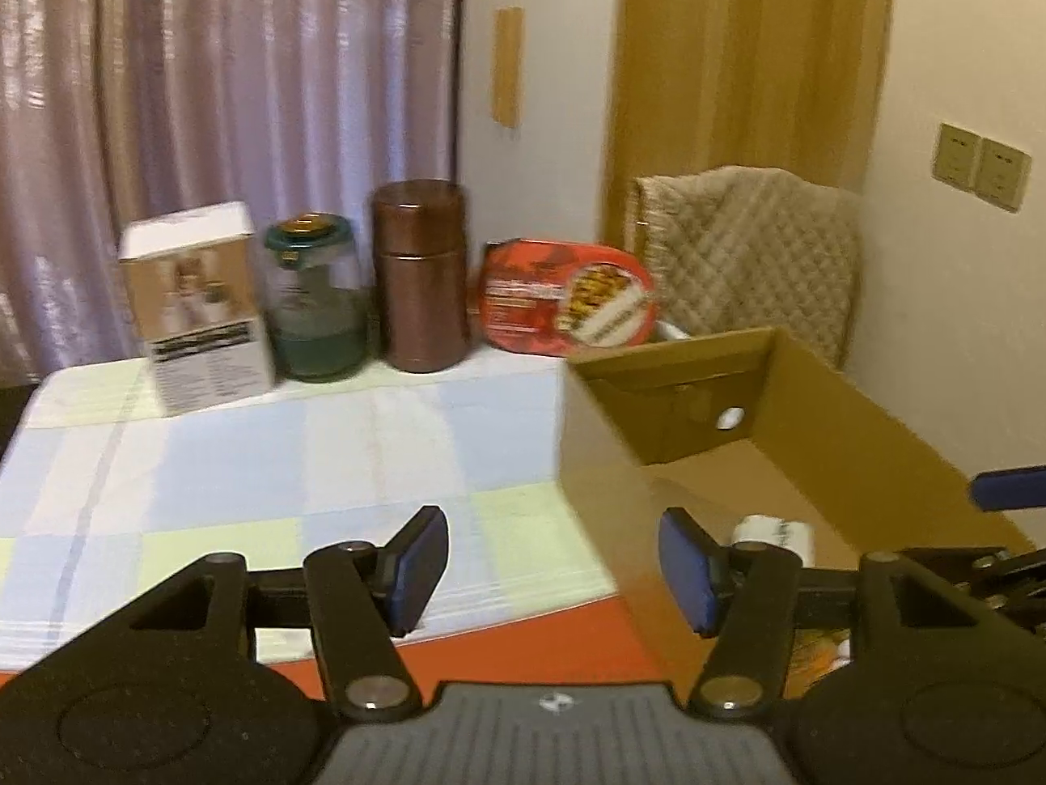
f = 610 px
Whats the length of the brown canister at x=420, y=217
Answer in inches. Approximately 8.1 in.
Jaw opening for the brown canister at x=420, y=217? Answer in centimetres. I'd estimate 9.5 cm.
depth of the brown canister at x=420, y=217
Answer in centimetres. I'd say 57.9 cm.
